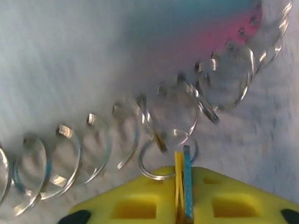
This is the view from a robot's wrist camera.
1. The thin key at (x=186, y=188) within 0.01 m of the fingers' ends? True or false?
false
